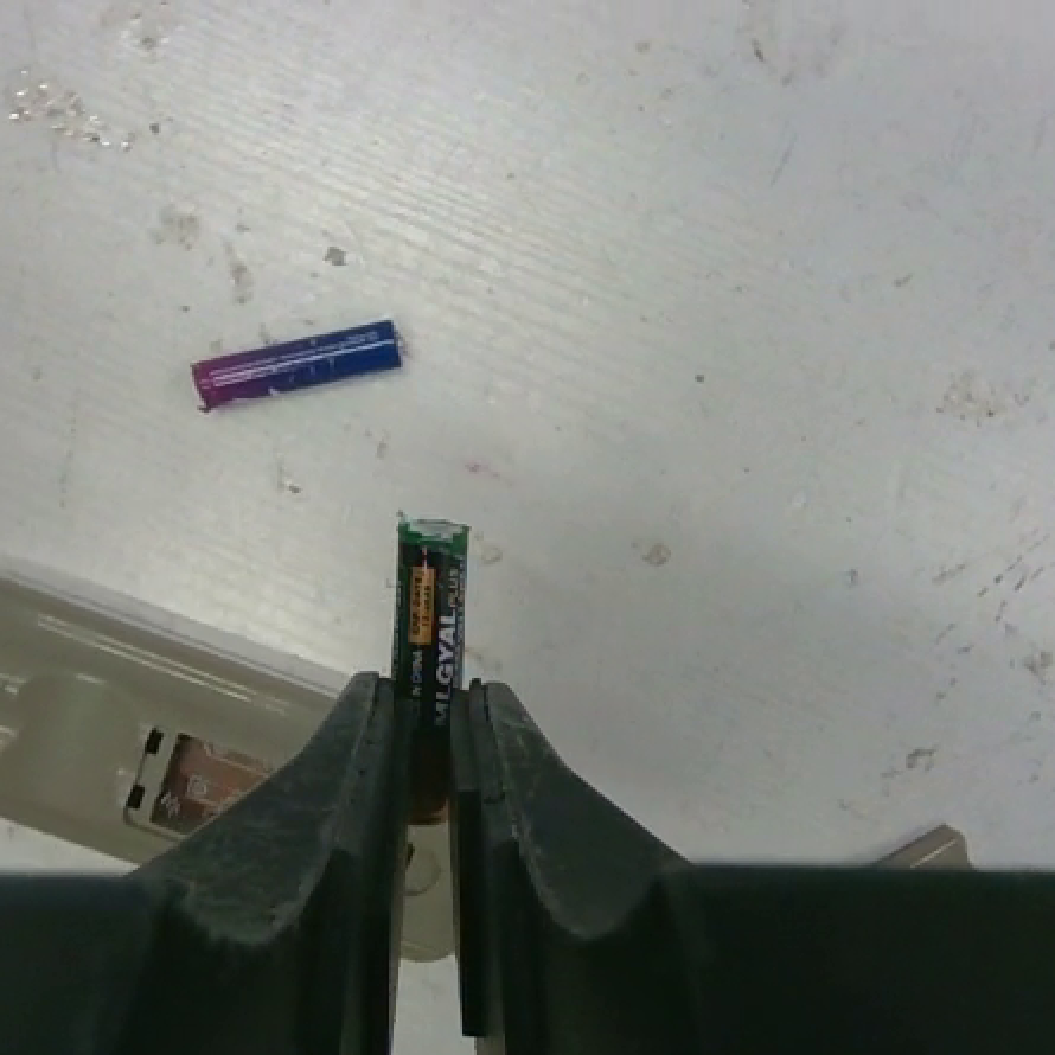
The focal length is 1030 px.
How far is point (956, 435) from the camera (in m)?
0.22
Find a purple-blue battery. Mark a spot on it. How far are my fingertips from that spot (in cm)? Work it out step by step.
Where the fingertips would meet: at (426, 694), depth ≈ 14.9 cm
Purple-blue battery: at (347, 354), depth ≈ 21.1 cm
Forward = object depth - fingertip depth = 21.1 - 14.9 = 6.2 cm
Right of the fingertips ≈ -1.8 cm
Down from the fingertips ≈ -6.2 cm
Distance = √(forward² + right² + down²) = √(6.2² + (-1.8)² + (-6.2)²) = 9.0 cm
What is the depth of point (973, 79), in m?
0.21
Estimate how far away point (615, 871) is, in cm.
7.7
